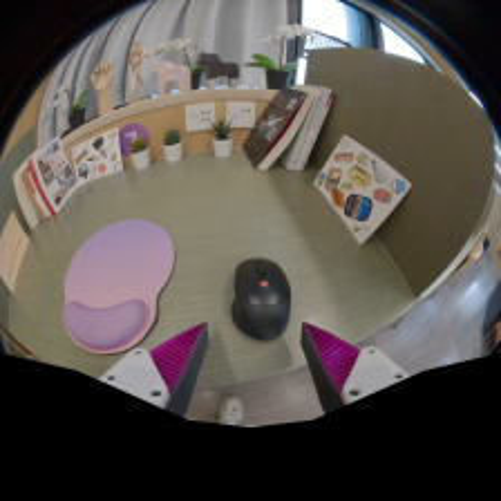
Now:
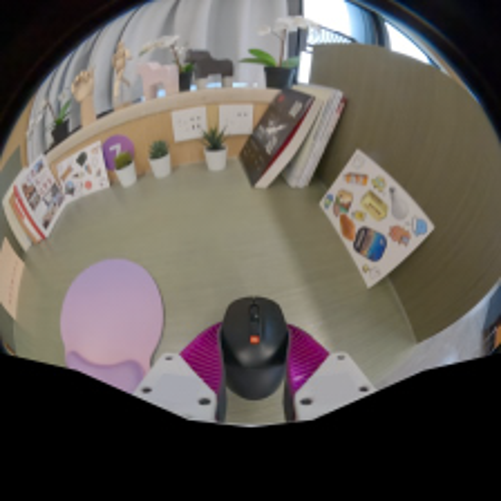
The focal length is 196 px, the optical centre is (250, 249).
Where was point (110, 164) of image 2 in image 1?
[125, 149]
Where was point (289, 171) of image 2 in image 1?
[287, 156]
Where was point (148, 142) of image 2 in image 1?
[163, 130]
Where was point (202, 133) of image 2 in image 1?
[211, 124]
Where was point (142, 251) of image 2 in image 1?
[156, 214]
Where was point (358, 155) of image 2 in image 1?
[345, 139]
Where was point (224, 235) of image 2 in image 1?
[231, 201]
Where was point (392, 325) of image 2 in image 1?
[387, 277]
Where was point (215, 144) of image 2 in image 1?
[222, 134]
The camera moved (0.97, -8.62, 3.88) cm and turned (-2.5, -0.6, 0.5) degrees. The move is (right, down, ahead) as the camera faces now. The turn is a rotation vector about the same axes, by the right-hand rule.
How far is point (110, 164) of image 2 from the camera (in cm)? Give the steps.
Match in image 1: (125, 149)
Lens distortion: too large to triangulate
Depth by eye ≈ 41.3 cm
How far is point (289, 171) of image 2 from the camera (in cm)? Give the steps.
Match in image 1: (287, 156)
Lens distortion: too large to triangulate
Depth by eye ≈ 42.8 cm
